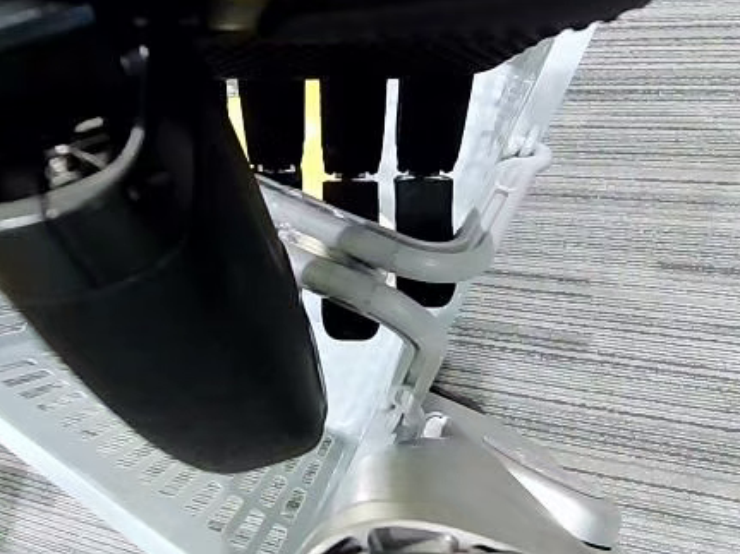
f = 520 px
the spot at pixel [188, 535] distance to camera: 26.3cm
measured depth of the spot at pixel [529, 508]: 15.3cm
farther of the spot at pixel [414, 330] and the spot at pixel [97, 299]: the spot at pixel [414, 330]
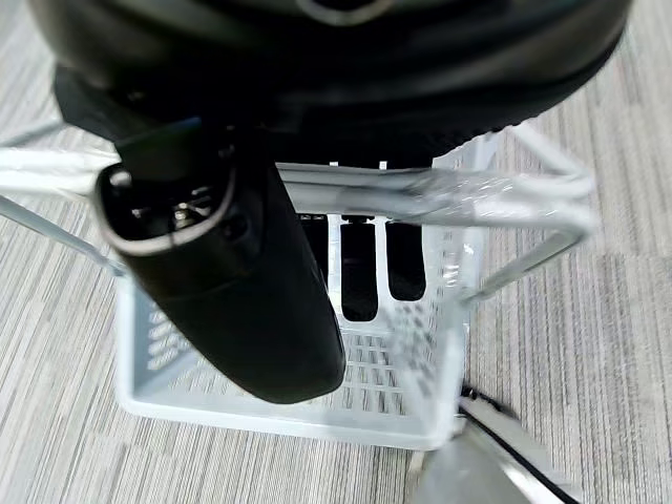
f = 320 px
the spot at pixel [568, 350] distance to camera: 56.8cm
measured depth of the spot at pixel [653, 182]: 63.0cm
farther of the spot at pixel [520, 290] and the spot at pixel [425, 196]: the spot at pixel [520, 290]
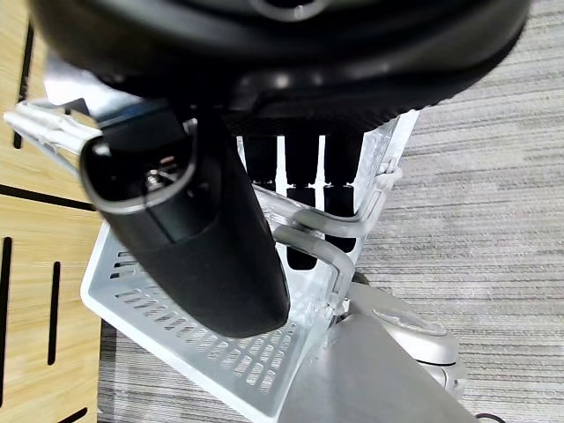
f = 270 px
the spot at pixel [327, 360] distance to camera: 19.3cm
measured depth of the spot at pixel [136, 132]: 5.6cm
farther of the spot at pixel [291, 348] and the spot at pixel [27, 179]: the spot at pixel [27, 179]
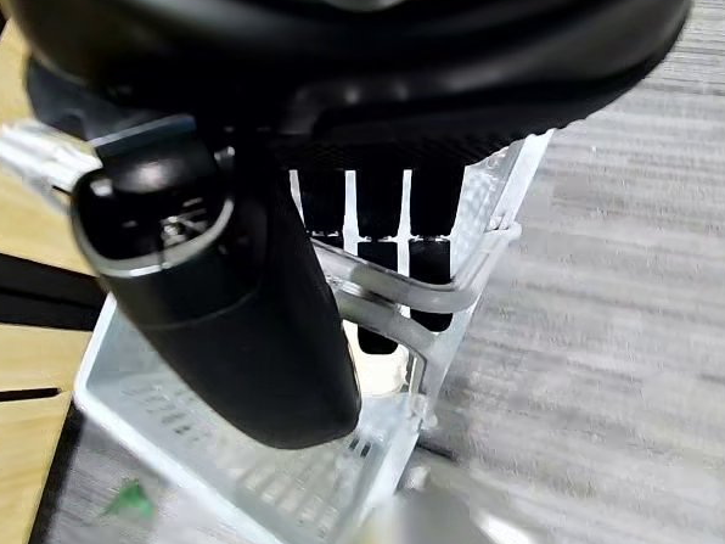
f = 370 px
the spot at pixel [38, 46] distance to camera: 4.6cm
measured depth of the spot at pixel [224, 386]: 7.0cm
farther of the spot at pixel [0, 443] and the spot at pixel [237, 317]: the spot at pixel [0, 443]
